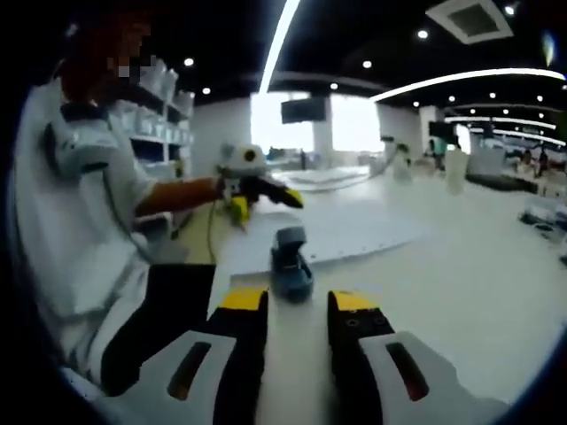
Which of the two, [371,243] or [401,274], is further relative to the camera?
[371,243]

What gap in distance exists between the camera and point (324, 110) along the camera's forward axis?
2146 millimetres

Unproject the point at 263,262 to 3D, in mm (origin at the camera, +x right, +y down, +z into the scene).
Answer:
(-33, 60, 195)

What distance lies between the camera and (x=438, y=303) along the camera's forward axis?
0.101 m

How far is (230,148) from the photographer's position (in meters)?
0.334

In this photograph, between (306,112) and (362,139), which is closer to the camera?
(306,112)

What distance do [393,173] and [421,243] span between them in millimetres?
569

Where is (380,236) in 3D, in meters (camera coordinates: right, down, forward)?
(0.114, 0.040, 0.229)

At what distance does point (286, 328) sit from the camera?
0.109 m

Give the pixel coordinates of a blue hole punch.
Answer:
(290, 266)

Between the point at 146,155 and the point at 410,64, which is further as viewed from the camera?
the point at 410,64

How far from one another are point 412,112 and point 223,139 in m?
5.545

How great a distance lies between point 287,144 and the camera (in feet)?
14.156

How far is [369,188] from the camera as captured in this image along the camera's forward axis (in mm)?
532

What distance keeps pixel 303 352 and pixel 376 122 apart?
561.8 cm

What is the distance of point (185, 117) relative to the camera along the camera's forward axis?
2.790m

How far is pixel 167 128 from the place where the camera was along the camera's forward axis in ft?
6.492

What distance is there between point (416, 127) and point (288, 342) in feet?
21.240
